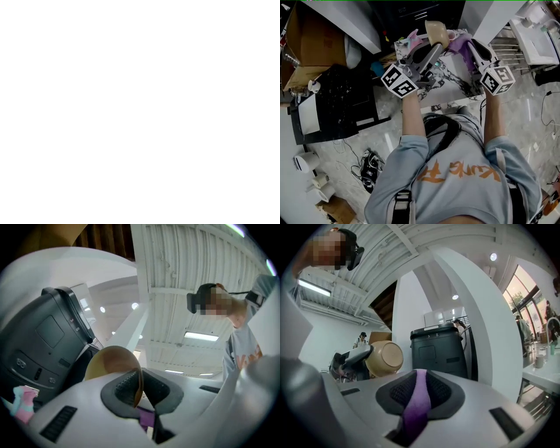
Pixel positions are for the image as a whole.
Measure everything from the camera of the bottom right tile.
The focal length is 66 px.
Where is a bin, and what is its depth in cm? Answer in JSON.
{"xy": [442, 351], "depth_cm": 55.6}
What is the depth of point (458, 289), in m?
0.437
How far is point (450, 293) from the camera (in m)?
4.099
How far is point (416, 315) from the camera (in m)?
1.364
